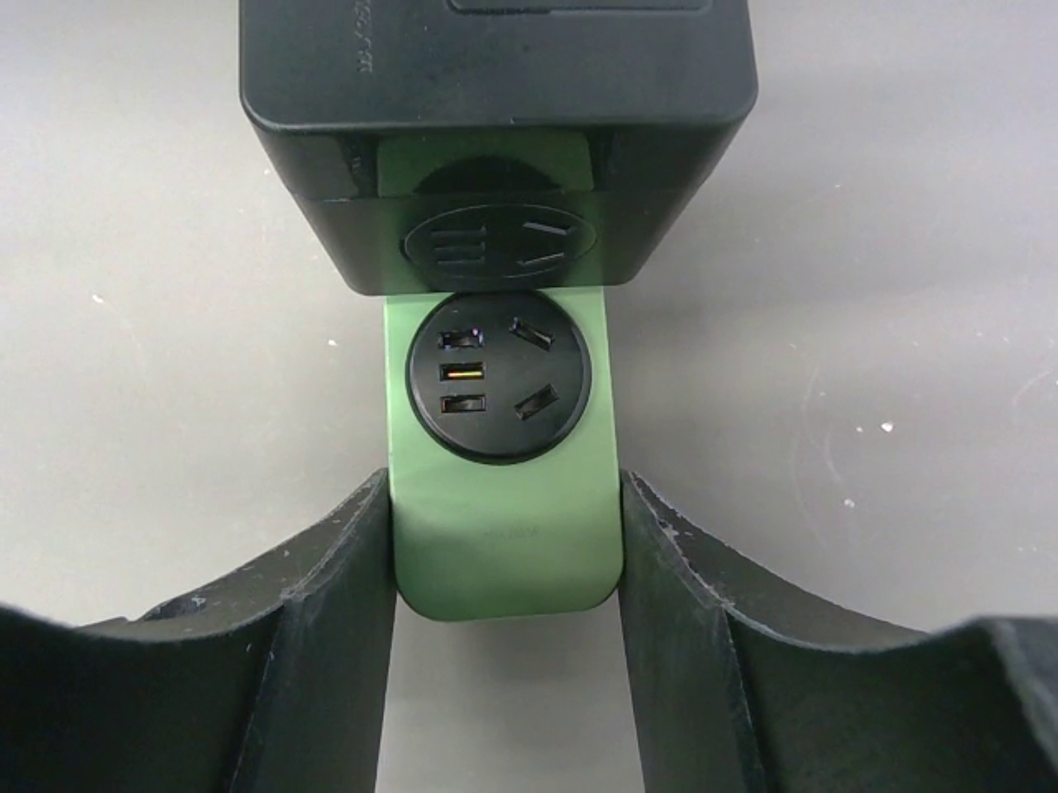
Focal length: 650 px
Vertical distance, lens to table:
15.8 cm.
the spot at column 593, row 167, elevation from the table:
8.1 cm.
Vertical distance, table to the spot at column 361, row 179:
8.2 cm.
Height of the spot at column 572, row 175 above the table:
7.9 cm.
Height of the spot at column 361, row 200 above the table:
7.7 cm.
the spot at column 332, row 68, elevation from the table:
9.3 cm.
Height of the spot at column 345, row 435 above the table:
0.0 cm.
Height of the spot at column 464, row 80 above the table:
9.2 cm.
